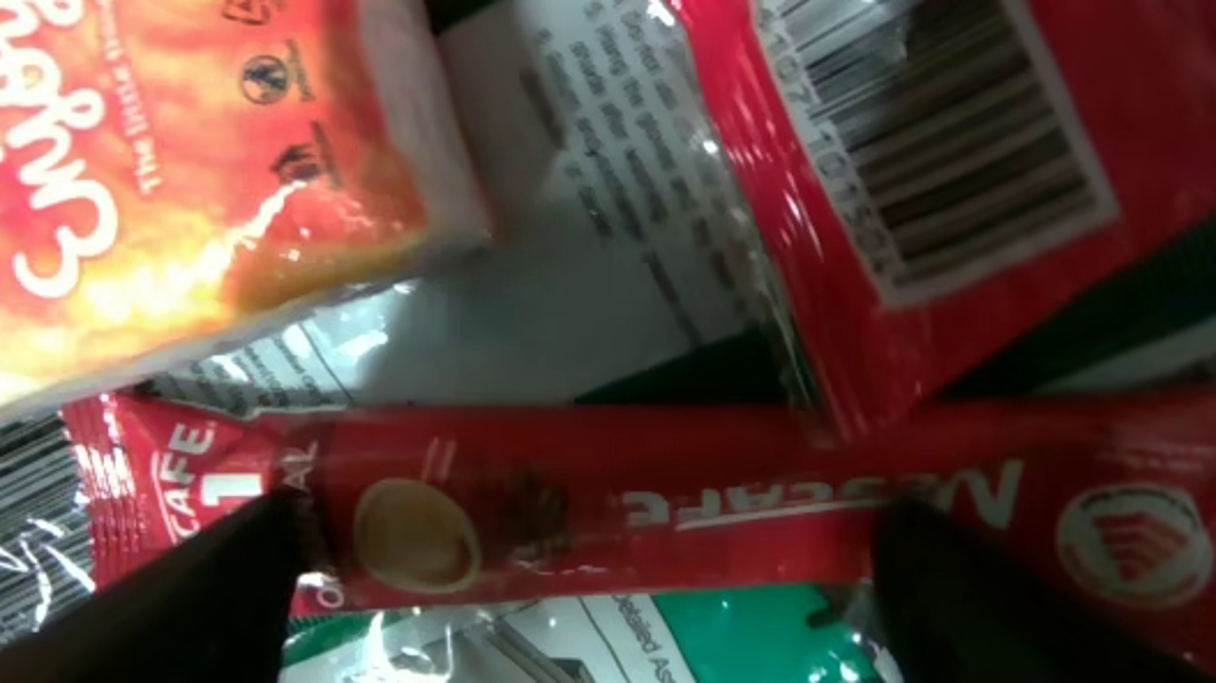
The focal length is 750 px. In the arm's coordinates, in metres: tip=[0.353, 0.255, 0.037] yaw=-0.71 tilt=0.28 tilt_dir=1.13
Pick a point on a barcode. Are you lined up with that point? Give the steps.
Barcode: at (956, 167)
Where the gripper would land: (571, 538)
Error right in the image ~ 0.036 m
Error up in the image ~ 0.048 m
Image right, in the arm's axes = (cos(yaw), sin(yaw)) = (cos(-0.71), sin(-0.71)) = (0.758, -0.652)
Image up, in the arm's axes = (-sin(yaw), cos(yaw)) = (0.652, 0.758)
Move = error right * image right + error up * image up = 0.036 * (0.758, -0.652) + 0.048 * (0.652, 0.758) = (0.059, 0.013) m
New position = tip + move = (0.353, 0.255) + (0.059, 0.013) = (0.412, 0.268) m
Distance to move = sqrt(0.059**2 + 0.013**2) = 0.060 m
Lined up (within 0.02 m)? 0.060 >= 0.02, so no
